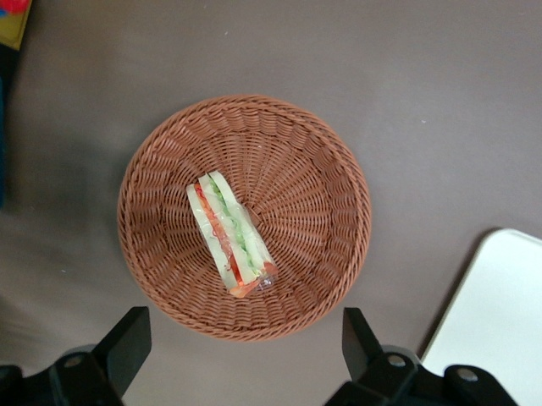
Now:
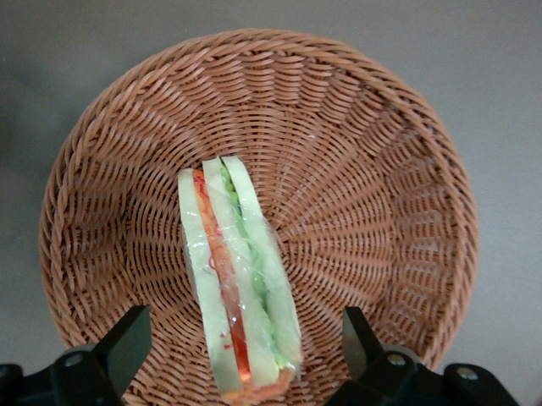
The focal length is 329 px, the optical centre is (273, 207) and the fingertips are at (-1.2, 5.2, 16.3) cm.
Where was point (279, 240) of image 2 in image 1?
[254, 214]
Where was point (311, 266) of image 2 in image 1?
[278, 225]
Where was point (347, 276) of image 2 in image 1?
[303, 226]
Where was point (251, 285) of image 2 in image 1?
[235, 239]
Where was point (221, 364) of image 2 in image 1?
[227, 278]
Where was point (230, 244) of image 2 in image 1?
[222, 221]
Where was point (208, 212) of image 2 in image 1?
[207, 207]
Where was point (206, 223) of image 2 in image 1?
[207, 213]
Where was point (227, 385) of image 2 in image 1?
[231, 286]
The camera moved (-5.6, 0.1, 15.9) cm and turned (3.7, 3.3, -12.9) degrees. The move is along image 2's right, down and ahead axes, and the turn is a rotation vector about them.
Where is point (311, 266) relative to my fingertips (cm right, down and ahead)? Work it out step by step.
In image 1: (278, 225)
Lens distortion: small
Corrected for the turn = (278, 225) rotated by (-3.7, -3.3, 12.9) degrees = (253, 245)
Parallax in x = 253 - 311 = -58 px
Pixels from centre = 253 - 273 = -20 px
Depth = (focal length * move right - pixels from centre * move ahead) / parallax = (329 * (-5.6) - (-20) * 15.9) / (-58) = (-1842.4 - (-318)) / (-58) = -1524.4 / (-58) = 26.3 cm
Right of the camera = (x - centre x) * depth / focal length = (311 - 273) * 26.3 / 329 = 3.0 cm
Down from the camera = (y - centre y) * depth / focal length = (266 - 207) * 26.3 / 329 = 4.7 cm
Offset = (right, down, depth) - fingertips = (3.0, 4.7, 26.3) - (-1.2, 5.2, 16.3) = (4.2, -0.5, 10.0) cm
If I closed now, would that point be between the fingertips? no
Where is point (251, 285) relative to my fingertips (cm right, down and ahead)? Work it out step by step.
In image 1: (235, 239)
Lens distortion: small
Corrected for the turn = (235, 239) rotated by (-3.7, -3.3, 12.9) degrees = (207, 249)
Parallax in x = 207 - 251 = -44 px
Pixels from centre = 207 - 273 = -66 px
Depth = (focal length * move right - pixels from centre * move ahead) / parallax = (329 * (-5.6) - (-66) * 15.9) / (-44) = (-1842.4 - (-1049.4)) / (-44) = -793 / (-44) = 18.0 cm
Right of the camera = (x - centre x) * depth / focal length = (251 - 273) * 18.0 / 329 = -1.2 cm
Down from the camera = (y - centre y) * depth / focal length = (285 - 207) * 18.0 / 329 = 4.3 cm
Offset = (right, down, depth) - fingertips = (-1.2, 4.3, 18.0) - (-1.2, 5.2, 16.3) = (0.0, -0.9, 1.7) cm
If I closed now, would that point be between the fingertips? no
